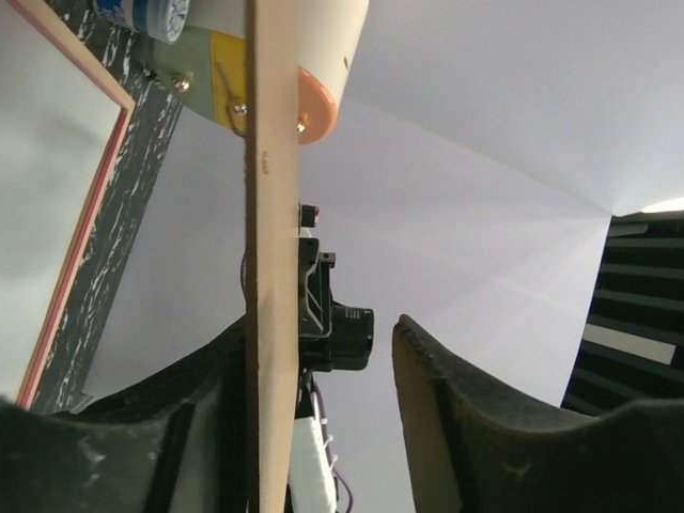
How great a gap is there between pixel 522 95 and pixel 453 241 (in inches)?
13.56

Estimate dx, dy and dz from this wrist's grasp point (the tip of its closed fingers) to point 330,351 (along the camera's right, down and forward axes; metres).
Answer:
(-0.009, 0.088, 0.376)

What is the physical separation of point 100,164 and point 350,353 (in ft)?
1.203

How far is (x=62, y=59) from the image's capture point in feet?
1.268

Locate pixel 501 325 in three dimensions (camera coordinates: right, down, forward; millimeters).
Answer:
(353, 153, 1022)

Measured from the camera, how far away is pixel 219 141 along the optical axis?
36.19 inches

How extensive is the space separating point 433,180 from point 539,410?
3.155ft

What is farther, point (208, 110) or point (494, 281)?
point (494, 281)

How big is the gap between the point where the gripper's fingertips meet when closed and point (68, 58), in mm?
387

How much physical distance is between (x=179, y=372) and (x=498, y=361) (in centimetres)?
102.6

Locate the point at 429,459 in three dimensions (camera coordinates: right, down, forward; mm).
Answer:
(18, 41, 92)

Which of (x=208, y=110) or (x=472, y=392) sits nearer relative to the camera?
(x=472, y=392)

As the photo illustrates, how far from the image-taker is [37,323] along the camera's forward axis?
1.691 feet

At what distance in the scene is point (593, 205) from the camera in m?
1.063

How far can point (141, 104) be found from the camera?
64.1 cm

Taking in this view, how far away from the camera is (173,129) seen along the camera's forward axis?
0.854 metres

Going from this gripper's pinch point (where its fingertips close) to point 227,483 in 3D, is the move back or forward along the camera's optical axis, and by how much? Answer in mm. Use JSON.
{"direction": "back", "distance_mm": 56}

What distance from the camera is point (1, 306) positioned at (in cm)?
43.0

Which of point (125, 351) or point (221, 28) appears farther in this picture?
point (125, 351)

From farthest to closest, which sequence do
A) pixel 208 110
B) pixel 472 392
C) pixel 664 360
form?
pixel 664 360
pixel 208 110
pixel 472 392

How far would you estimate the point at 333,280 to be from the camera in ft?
3.171

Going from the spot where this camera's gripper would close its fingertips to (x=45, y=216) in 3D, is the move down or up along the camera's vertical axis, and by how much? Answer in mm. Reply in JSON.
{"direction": "up", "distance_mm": 59}

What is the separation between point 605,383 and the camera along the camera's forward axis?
8.144 ft

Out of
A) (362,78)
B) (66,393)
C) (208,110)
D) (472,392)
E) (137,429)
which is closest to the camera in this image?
(137,429)

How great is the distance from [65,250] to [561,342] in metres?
0.989

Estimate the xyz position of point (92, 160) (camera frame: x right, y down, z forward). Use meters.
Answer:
(-0.281, -0.108, 0.515)

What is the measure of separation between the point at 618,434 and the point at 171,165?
957 millimetres
